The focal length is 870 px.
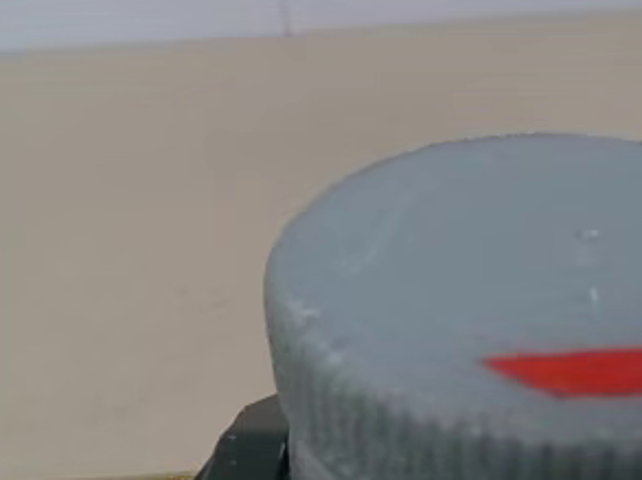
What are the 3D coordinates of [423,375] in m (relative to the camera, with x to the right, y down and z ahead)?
(0.006, 0.009, 0.054)

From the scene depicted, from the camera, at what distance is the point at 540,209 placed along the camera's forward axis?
0.067 meters

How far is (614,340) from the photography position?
0.180 feet

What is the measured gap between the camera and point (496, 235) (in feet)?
0.213

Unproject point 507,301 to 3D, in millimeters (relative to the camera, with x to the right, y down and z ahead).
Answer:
(13, 4, 59)

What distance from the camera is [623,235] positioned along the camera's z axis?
64 millimetres

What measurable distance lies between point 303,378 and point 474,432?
0.044 feet

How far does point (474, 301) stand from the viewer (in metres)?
0.059

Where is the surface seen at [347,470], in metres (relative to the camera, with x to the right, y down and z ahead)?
(0.002, 0.015, 0.056)

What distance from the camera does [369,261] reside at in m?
0.064

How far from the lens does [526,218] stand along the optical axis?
67 millimetres

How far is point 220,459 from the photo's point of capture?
7.3cm

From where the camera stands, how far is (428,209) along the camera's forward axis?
68 mm
